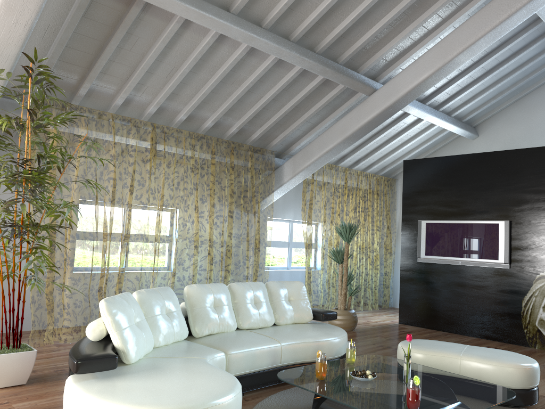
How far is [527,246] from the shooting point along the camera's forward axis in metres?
6.19

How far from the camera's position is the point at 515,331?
20.4 feet

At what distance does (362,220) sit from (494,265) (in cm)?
1418

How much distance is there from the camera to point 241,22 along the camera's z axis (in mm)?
4711

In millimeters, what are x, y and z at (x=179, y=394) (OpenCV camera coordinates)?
(-483, 989, 2453)

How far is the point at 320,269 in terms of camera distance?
12585 millimetres

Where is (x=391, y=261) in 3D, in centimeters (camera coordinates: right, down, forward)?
(543, 261, 2156)

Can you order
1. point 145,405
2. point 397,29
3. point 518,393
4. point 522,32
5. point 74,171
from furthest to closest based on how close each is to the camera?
point 74,171
point 522,32
point 397,29
point 518,393
point 145,405

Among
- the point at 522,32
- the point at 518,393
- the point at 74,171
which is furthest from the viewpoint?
the point at 74,171

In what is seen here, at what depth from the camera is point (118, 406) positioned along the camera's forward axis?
2284 mm

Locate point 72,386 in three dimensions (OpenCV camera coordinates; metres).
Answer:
(-1.08, 0.98, 2.55)

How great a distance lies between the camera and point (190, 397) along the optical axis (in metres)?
2.43

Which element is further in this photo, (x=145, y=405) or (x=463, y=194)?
(x=463, y=194)

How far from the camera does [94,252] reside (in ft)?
31.9

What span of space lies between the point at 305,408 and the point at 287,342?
66 cm

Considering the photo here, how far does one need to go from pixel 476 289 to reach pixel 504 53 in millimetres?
3377

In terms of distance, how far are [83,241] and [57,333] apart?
6.62 ft

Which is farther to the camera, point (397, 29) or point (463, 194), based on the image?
point (463, 194)

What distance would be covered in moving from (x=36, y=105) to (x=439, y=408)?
133 inches

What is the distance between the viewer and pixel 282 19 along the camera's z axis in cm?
502

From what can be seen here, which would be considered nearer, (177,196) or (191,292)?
(191,292)

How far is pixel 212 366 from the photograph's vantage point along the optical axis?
3051 mm

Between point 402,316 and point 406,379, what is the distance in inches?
176
